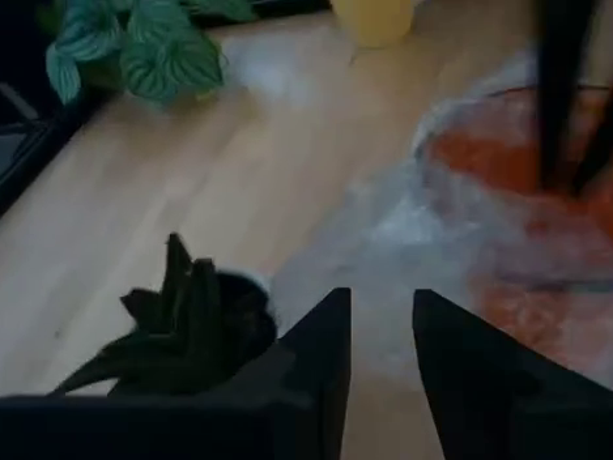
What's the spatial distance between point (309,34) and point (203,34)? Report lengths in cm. Close to 12.2 centimetres.
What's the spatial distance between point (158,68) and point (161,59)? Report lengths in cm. Close to 1.0 centimetres.
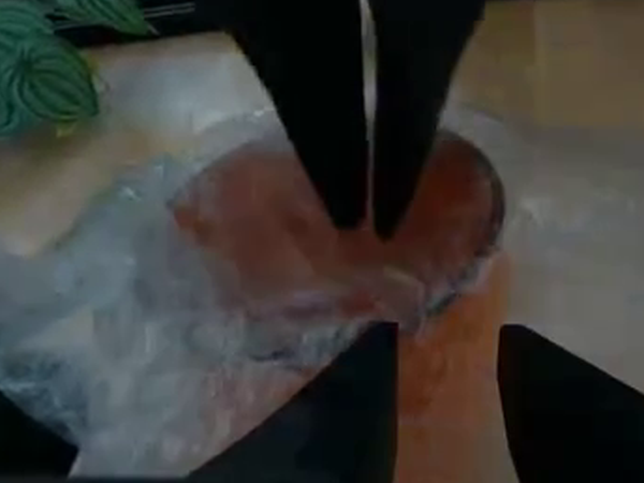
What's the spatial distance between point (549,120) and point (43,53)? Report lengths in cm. Close to 31.9 centimetres.
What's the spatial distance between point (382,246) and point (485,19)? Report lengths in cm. Close to 35.8 centimetres.
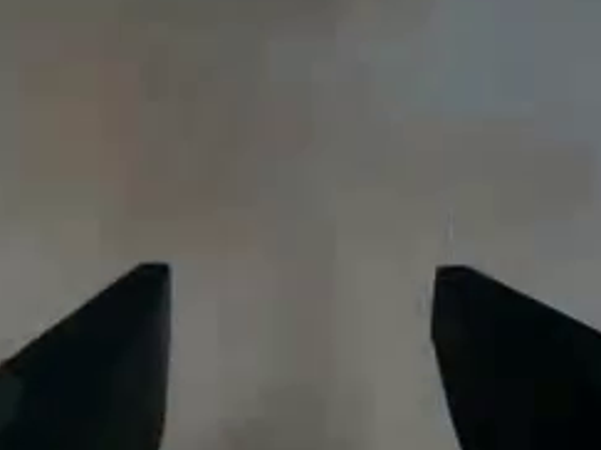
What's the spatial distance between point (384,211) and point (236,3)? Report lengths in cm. Close to 5.3 centimetres.
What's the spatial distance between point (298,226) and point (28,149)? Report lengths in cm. Close to 4.9 centimetres.
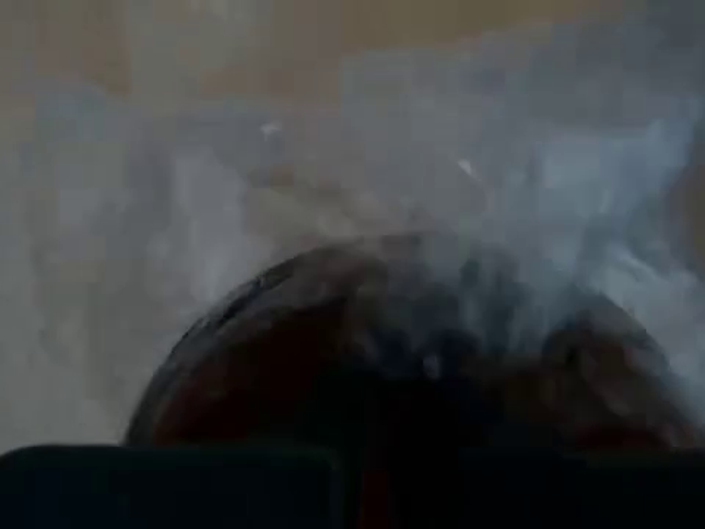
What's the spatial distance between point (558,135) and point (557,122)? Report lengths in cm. Close to 0.5 centimetres.
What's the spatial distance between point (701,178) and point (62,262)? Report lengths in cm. Close to 23.7 centimetres.
